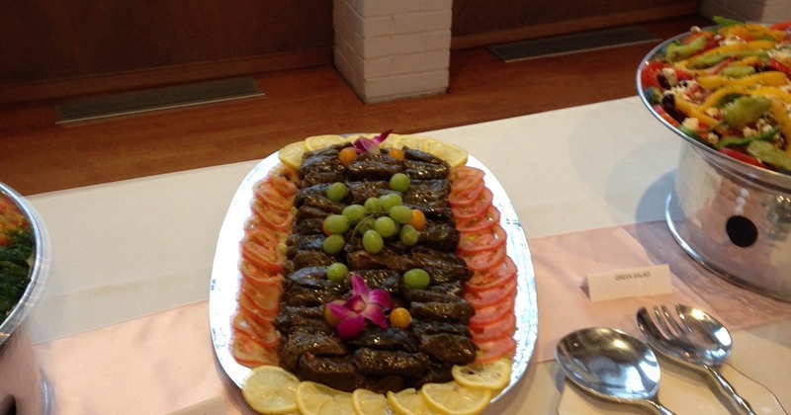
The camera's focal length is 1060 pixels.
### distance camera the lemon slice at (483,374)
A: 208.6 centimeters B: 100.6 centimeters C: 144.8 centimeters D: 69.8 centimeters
B

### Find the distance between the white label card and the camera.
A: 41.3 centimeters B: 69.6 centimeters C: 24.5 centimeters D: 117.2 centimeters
D

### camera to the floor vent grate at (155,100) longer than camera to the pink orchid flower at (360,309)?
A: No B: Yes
B

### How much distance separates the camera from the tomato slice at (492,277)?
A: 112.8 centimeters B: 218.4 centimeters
A

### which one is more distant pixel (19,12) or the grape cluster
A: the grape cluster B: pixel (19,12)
B

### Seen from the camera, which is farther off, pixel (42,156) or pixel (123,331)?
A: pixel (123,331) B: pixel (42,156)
B

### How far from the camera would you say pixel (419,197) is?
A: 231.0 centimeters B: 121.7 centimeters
B

